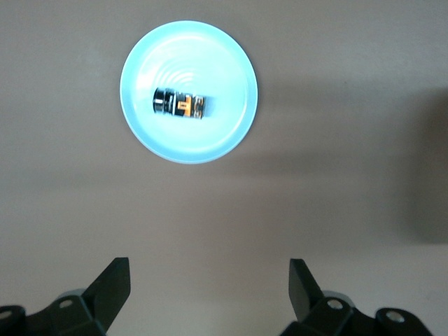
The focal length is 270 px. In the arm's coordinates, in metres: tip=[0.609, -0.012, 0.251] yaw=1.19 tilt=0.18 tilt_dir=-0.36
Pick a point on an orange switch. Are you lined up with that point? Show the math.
Orange switch: pixel (178, 104)
Going straight down, the gripper lands at: (218, 166)
Offset right in the image ~ -0.047 m
Offset up in the image ~ 0.093 m
Image right, in the arm's axes = (cos(yaw), sin(yaw)) = (cos(1.19), sin(1.19)) = (0.372, 0.928)
Image up, in the arm's axes = (-sin(yaw), cos(yaw)) = (-0.928, 0.372)
Move = offset right * image right + offset up * image up = -0.047 * (0.372, 0.928) + 0.093 * (-0.928, 0.372) = (-0.104, -0.009) m
Goal = tip + move = (0.609, -0.012) + (-0.104, -0.009) = (0.505, -0.021) m
Distance to move = sqrt((-0.104)**2 + (-0.009)**2) = 0.104 m
Lined up (within 0.02 m)? 0.104 >= 0.02, so no
